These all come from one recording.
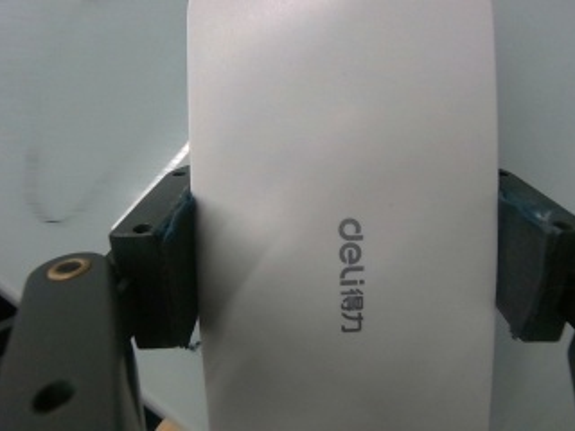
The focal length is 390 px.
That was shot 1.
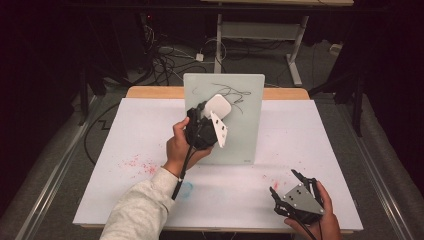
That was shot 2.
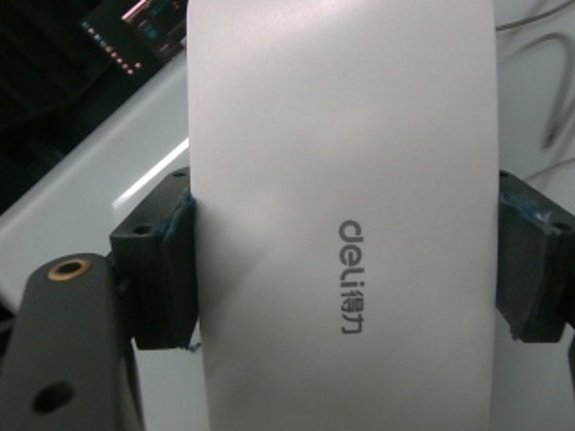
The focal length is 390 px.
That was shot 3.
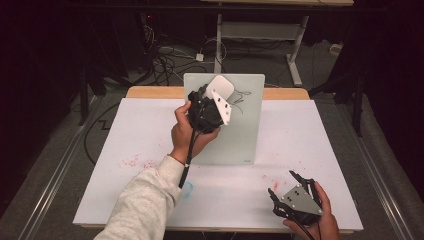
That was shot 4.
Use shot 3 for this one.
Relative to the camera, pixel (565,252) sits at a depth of 71 millimeters.
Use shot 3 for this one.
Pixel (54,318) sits 64 millimeters from the camera.
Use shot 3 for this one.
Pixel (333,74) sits 89 millimeters from the camera.
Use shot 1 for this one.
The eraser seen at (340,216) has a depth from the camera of 91 millimeters.
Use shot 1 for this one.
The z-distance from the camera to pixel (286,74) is 91 millimeters.
